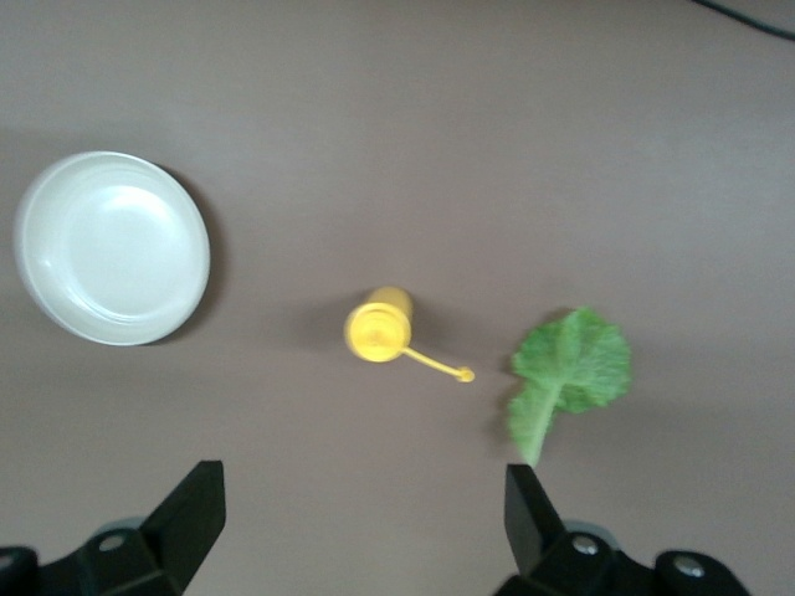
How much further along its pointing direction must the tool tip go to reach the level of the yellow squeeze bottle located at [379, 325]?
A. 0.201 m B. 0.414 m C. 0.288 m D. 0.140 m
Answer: A.
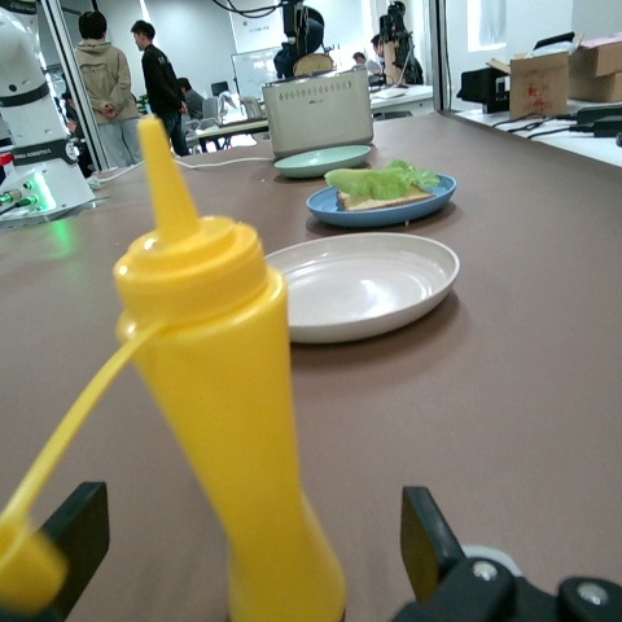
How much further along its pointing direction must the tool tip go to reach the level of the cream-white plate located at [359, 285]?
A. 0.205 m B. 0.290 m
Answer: B.
